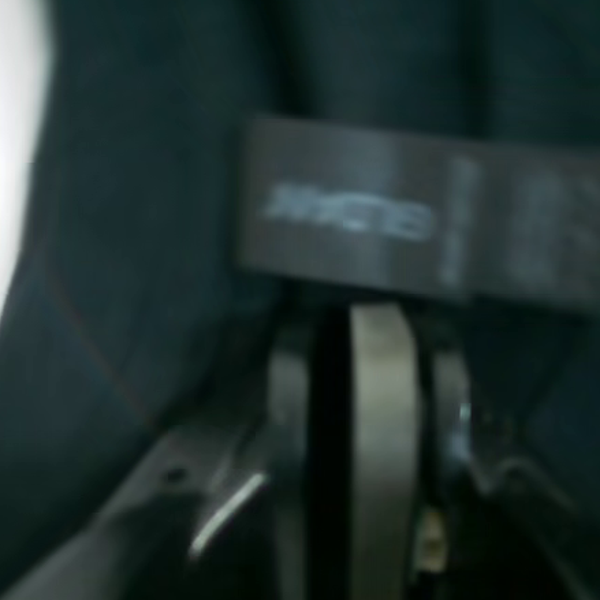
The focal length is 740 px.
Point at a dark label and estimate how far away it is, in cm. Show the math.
Position in the image: (425, 216)
Endpoints: (427, 296), (442, 138)
Size in the image = sqrt((442 - 427)**2 + (296 - 138)**2) = 159 px
Physical size ~ 2.4 cm
Distance from the camera = focal length * physical size / size in the image = 740 * 2.4 / 159 = 11.2 cm
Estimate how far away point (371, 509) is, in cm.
9.2
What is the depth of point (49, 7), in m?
0.117
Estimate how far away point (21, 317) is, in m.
0.118
